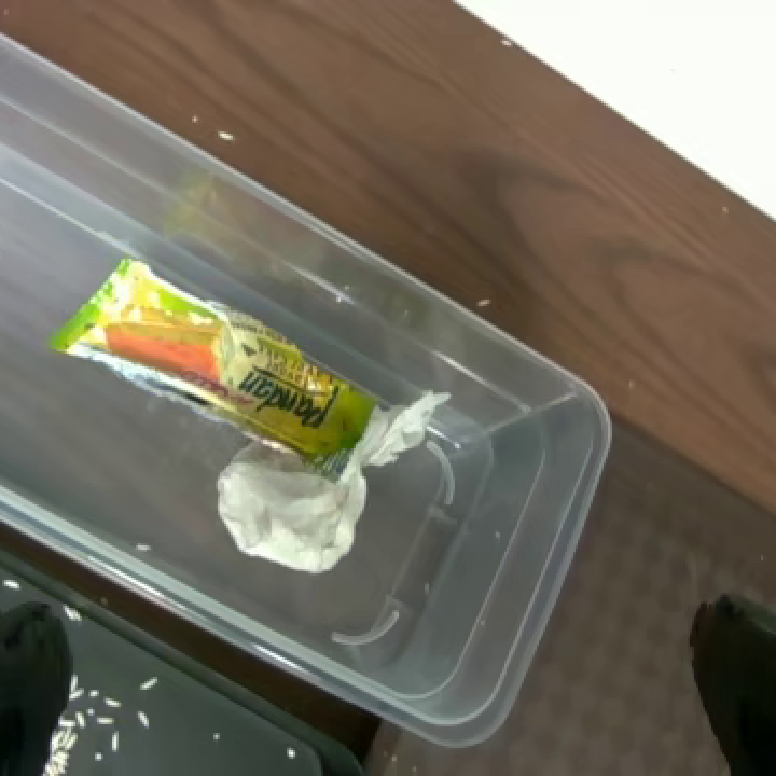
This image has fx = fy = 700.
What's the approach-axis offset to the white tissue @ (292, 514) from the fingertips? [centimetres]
Approx. 16.4 centimetres
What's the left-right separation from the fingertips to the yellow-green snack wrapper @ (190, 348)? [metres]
0.079 metres left
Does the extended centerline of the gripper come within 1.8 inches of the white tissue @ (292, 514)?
No
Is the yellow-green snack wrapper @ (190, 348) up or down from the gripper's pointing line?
Down
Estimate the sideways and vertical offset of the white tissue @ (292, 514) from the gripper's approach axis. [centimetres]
3.4 centimetres left / 10.0 centimetres down
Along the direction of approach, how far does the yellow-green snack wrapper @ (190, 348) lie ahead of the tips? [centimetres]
Approx. 20.6 centimetres
